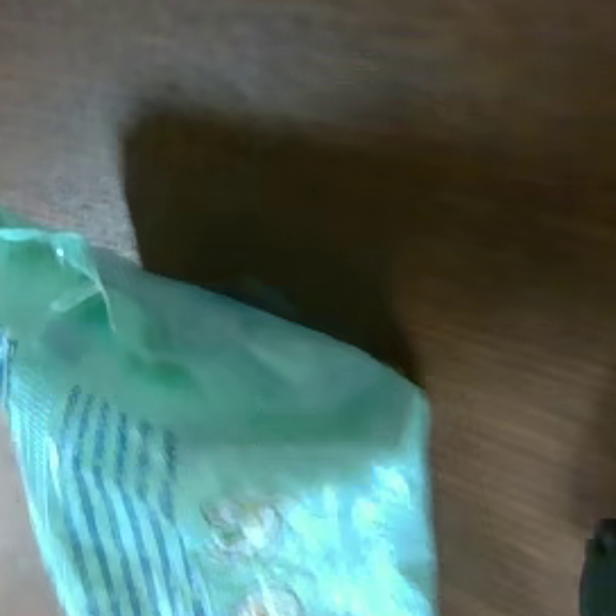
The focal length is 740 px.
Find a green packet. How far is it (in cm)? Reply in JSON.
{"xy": [220, 438], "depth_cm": 9.5}
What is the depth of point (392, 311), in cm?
10.9
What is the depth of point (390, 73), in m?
0.094
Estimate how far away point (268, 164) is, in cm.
11.1
